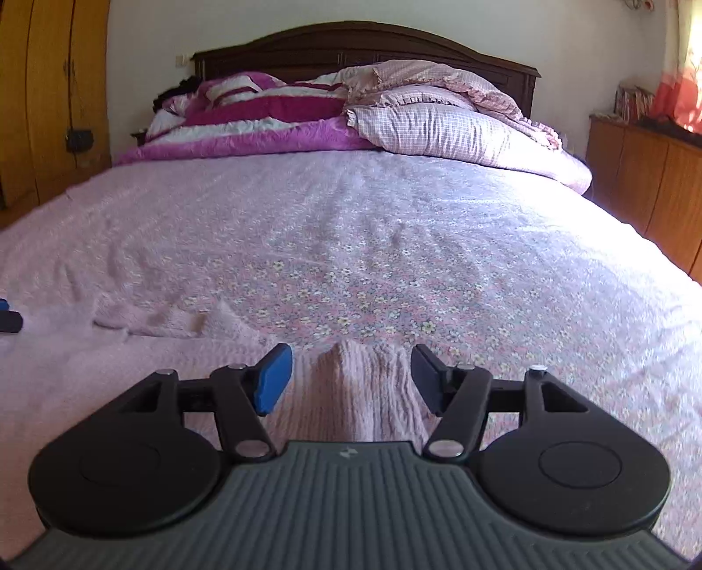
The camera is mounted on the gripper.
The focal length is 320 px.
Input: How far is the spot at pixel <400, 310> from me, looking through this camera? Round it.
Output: About 28 cm.
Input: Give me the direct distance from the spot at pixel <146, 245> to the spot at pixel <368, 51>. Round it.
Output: Just about 174 cm.
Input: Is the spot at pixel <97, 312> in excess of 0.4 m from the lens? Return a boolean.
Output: False
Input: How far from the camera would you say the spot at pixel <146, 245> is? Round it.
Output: The camera is 38 cm from the spot at pixel <146, 245>.
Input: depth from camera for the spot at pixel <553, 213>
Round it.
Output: It's 61 cm away.
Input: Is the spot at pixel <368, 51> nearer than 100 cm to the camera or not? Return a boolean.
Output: False
